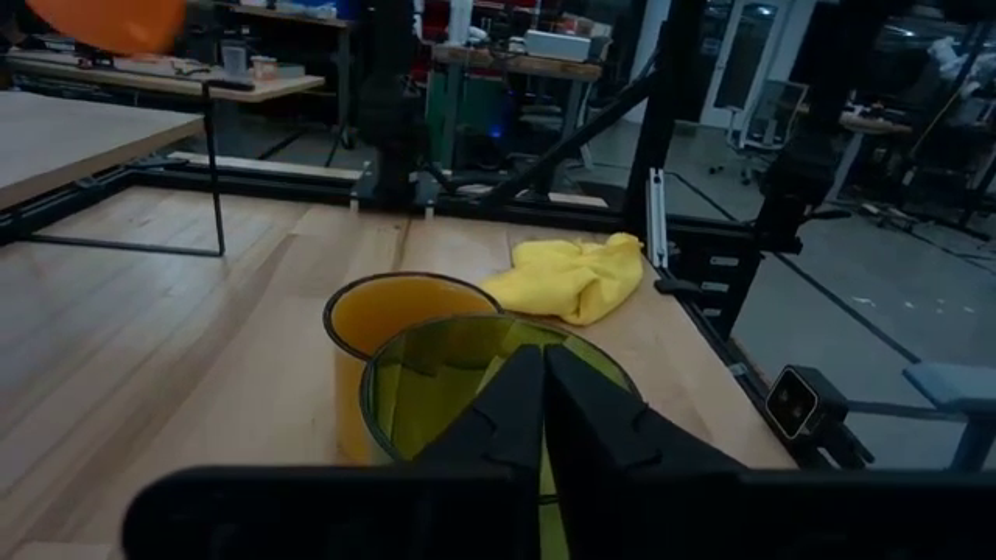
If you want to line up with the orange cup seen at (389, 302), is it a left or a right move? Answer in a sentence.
Horizontally, the orange cup seen at (389, 302) is offset from the gripper to the left.
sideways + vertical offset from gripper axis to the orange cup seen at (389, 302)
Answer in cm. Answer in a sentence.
The sideways and vertical offset from the gripper's axis to the orange cup seen at (389, 302) is 9.0 centimetres to the left and 7.7 centimetres down.
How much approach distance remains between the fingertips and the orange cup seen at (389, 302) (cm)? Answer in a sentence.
The remaining forward travel before the fingers are even with the orange cup seen at (389, 302) is 23.3 centimetres.
